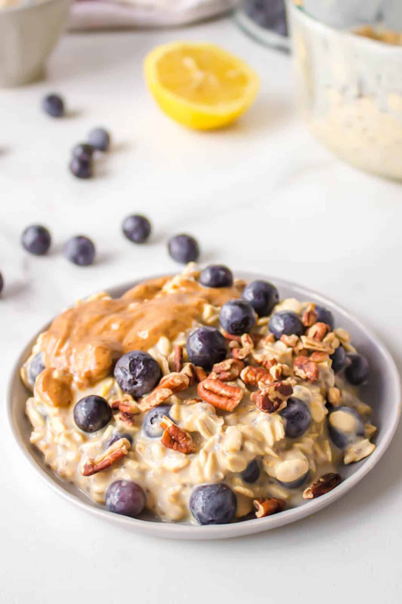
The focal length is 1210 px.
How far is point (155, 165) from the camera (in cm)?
64.5
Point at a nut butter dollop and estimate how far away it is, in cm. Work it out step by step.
Pixel: (125, 325)
Edges: (46, 356), (241, 287)
Span in the image = √((241 − 46)² + (356 − 287)²) = 207 px
Physical span ≈ 7.8 cm
Distance = focal length × physical span ÷ span in the image = 1210 × 7.8 ÷ 207 = 45.6 cm
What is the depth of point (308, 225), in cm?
58.9
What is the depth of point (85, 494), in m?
0.423
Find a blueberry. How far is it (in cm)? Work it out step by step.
Pixel: (137, 372)
Edges: (117, 362), (157, 383)
Span in the image = √((157 − 117)² + (383 − 362)²) = 45 px
Physical span ≈ 1.6 cm
Distance = focal length × physical span ÷ span in the image = 1210 × 1.6 ÷ 45 = 43.0 cm
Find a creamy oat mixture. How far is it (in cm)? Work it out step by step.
Pixel: (195, 398)
Edges: (21, 374), (373, 427)
Span in the image = √((373 − 21)² + (427 − 374)²) = 356 px
Physical span ≈ 12.5 cm
Distance = focal length × physical span ÷ span in the image = 1210 × 12.5 ÷ 356 = 42.5 cm
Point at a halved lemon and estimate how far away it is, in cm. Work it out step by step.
Pixel: (199, 84)
Edges: (144, 67), (252, 99)
Span in the image = √((252 − 144)² + (99 − 67)²) = 113 px
Physical span ≈ 6.3 cm
Distance = focal length × physical span ÷ span in the image = 1210 × 6.3 ÷ 113 = 67.5 cm
